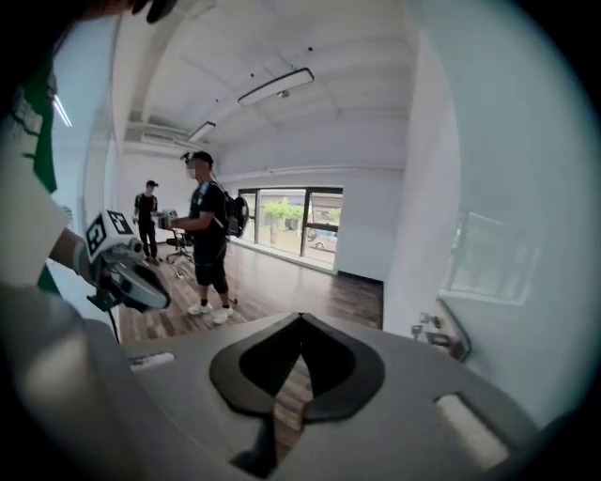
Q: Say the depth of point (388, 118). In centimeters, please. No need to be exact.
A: That's 178 centimeters.
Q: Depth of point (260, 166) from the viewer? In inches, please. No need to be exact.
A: That's 122 inches.
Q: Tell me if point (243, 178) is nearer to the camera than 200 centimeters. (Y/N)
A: N
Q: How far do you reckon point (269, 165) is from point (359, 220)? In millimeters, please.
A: They're about 2295 millimeters apart.
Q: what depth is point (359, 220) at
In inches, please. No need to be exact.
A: It's roughly 94 inches from the lens.
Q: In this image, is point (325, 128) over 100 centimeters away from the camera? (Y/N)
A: Y
